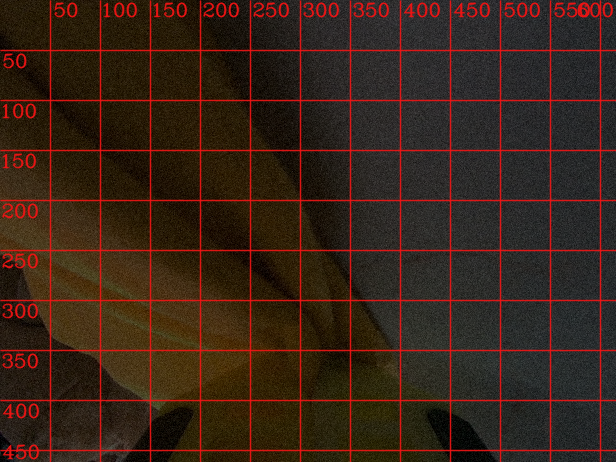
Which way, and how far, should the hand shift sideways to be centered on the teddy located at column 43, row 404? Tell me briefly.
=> 0.187 m left, more or less.
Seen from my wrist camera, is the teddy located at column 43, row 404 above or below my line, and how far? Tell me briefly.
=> I'd say 0.155 m down.
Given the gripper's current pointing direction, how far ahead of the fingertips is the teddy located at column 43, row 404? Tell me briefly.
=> 0.110 m more.
